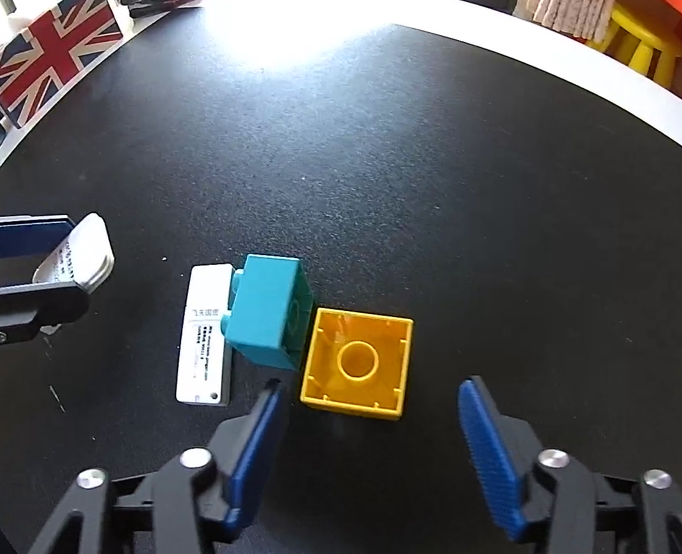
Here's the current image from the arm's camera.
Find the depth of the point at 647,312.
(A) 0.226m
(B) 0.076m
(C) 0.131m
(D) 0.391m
C

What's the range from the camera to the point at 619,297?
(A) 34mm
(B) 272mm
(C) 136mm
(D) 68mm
C

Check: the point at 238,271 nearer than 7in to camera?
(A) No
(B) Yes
B

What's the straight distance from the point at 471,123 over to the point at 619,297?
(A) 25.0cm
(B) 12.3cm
B

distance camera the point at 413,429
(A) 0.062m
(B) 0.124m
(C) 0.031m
B

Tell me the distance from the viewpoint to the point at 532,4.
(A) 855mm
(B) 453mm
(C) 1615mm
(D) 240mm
A

